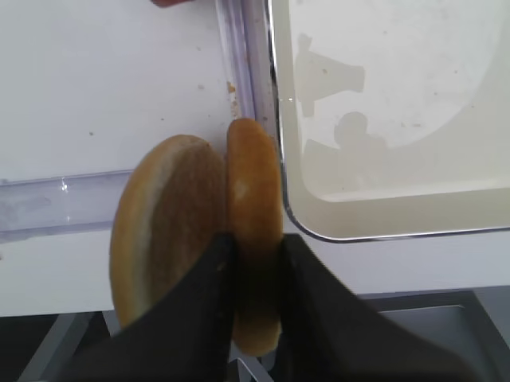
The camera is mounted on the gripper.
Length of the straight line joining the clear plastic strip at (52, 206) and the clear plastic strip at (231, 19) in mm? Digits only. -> 145
